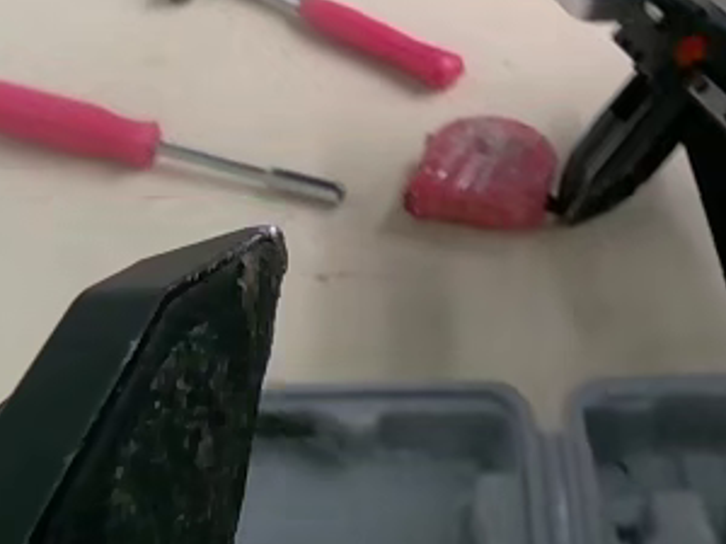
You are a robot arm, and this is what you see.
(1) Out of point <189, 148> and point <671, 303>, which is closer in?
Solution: point <671, 303>
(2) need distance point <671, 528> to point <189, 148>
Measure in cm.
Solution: 26.0 cm
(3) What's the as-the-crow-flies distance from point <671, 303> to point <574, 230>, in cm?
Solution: 5.0 cm
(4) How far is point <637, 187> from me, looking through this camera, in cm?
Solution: 36.8 cm
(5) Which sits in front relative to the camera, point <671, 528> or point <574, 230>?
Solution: point <671, 528>
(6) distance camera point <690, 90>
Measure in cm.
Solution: 32.4 cm
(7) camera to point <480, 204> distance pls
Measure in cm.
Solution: 37.4 cm
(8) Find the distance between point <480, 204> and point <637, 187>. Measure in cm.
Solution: 6.3 cm
